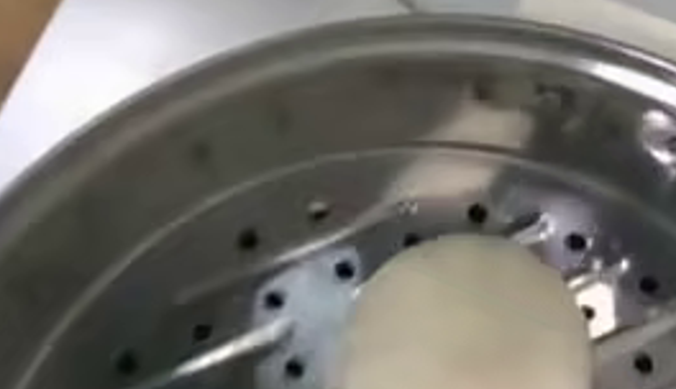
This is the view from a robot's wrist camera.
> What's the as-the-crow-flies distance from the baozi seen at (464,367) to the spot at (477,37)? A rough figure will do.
9 centimeters
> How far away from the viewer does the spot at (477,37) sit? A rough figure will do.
24 centimeters
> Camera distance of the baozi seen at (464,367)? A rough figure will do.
23 centimeters
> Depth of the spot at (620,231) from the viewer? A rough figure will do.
28 centimeters
